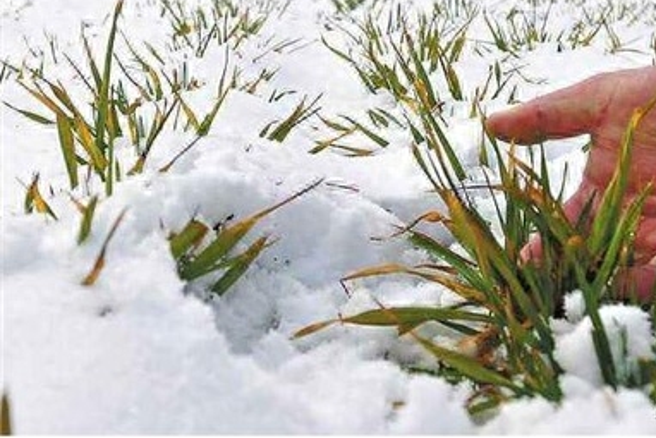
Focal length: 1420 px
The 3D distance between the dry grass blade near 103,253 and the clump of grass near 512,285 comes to 8 inches.
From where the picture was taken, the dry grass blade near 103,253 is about 26 inches away.
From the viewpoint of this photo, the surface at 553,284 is 28 inches away.
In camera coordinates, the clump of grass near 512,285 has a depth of 27 inches.
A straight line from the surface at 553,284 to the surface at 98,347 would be 9 inches long.
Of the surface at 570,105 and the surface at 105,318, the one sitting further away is the surface at 570,105.
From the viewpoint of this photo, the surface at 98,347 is 25 inches away.
